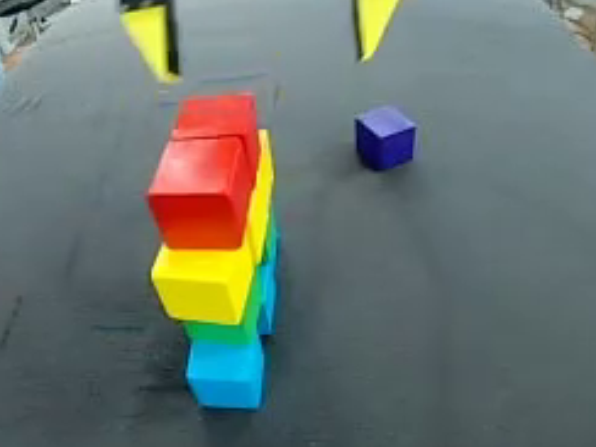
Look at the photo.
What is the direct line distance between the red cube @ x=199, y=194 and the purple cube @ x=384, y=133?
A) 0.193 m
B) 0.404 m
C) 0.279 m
A)
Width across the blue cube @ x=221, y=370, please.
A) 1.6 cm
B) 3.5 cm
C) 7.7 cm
B)
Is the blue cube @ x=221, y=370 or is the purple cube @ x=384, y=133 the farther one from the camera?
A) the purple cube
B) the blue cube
A)
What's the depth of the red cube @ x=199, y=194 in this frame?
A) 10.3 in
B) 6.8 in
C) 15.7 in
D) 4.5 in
B)
